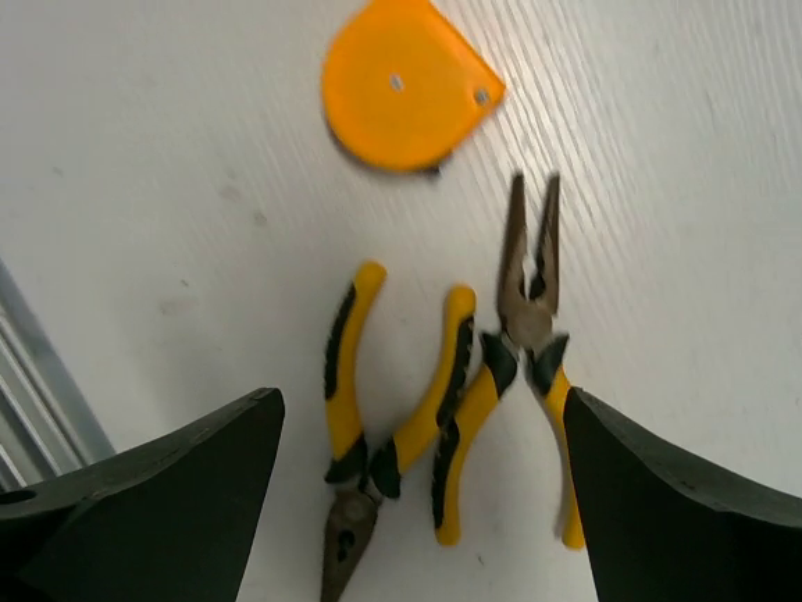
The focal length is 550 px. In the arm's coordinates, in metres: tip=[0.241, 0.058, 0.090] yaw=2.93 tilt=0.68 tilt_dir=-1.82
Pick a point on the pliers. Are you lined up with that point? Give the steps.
Pliers: pixel (526, 316)
Going straight down, the gripper lands at: (424, 339)
Error right in the picture ≈ 0.041 m
Error up in the picture ≈ 0.013 m
Picture right, in the arm's axes = (cos(yaw), sin(yaw)) = (cos(2.93), sin(2.93)) = (-0.978, 0.210)
Picture up, in the arm's axes = (-sin(yaw), cos(yaw)) = (-0.210, -0.978)
Move = error right * picture right + error up * picture up = 0.041 * (-0.978, 0.210) + 0.013 * (-0.210, -0.978) = (-0.043, -0.004) m
Goal = tip + move = (0.241, 0.058) + (-0.043, -0.004) = (0.198, 0.054) m
Length of the move = sqrt((-0.043)^2 + (-0.004)^2) = 0.043 m
Lined up (within 0.02 m)? 0.043 >= 0.02, so no
